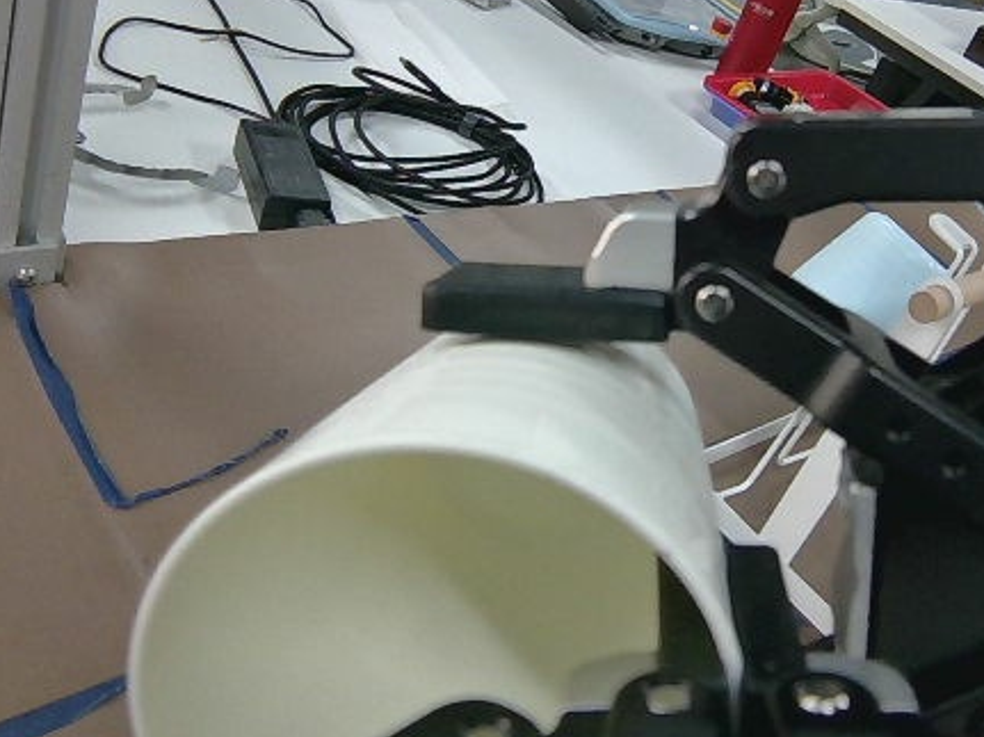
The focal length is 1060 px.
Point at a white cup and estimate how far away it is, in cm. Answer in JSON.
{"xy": [455, 544], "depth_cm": 18.7}
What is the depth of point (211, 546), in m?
0.147
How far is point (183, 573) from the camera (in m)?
0.143
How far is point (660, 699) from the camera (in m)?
0.112
